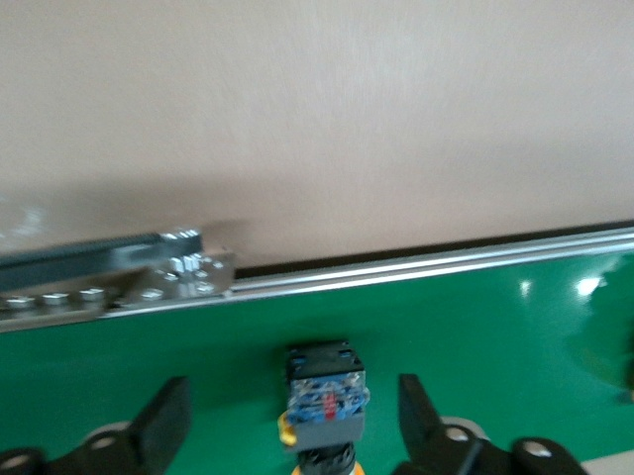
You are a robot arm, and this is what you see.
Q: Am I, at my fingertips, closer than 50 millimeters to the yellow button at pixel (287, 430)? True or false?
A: true
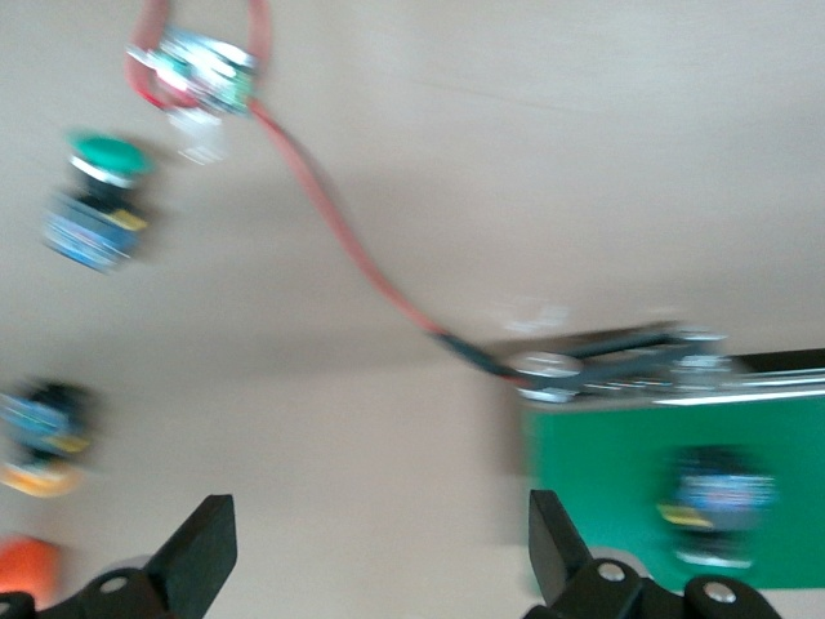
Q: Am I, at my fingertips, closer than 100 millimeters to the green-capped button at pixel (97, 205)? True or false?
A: false
